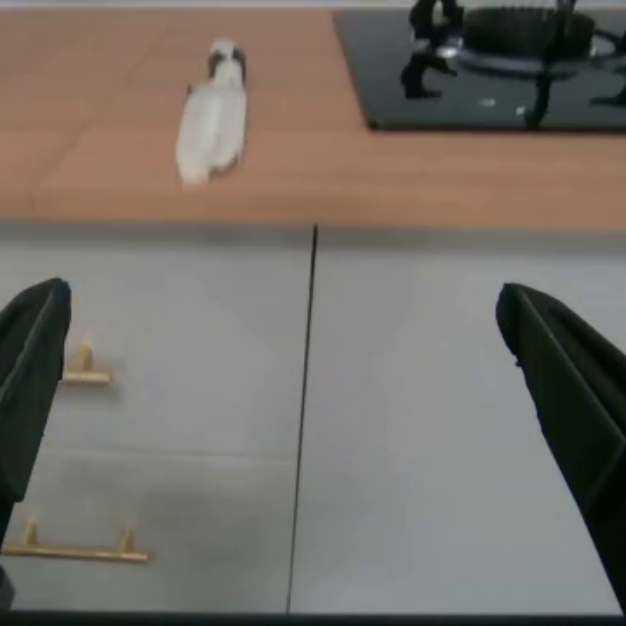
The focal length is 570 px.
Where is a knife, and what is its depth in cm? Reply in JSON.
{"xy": [213, 119], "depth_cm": 32.8}
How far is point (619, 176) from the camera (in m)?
0.31
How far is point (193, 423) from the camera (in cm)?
45.8
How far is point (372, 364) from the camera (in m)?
0.40
